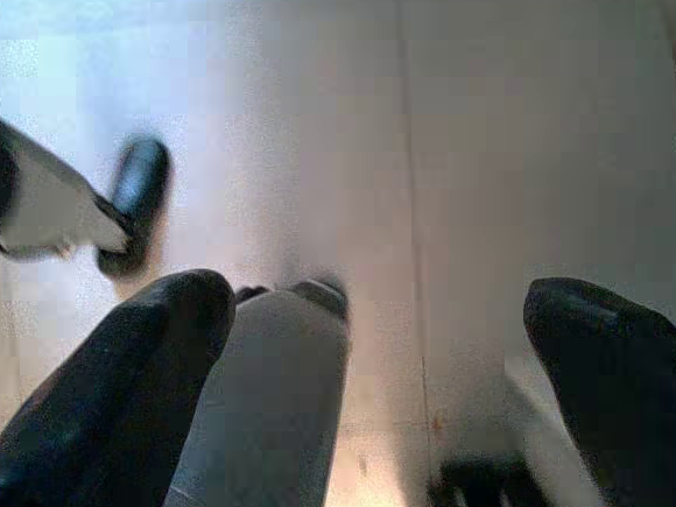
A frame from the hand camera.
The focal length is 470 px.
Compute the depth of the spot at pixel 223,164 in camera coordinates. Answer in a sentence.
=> The spot at pixel 223,164 sits about 60.0cm away.
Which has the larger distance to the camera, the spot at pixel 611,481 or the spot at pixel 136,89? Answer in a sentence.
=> The spot at pixel 136,89 is further away.
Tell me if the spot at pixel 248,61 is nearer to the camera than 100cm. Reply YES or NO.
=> YES.
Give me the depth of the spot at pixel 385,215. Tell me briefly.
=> 60.5cm, roughly.
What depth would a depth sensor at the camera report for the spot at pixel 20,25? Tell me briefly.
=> Close to 58.8cm.
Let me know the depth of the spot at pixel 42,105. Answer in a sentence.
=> The camera is 59.7cm from the spot at pixel 42,105.
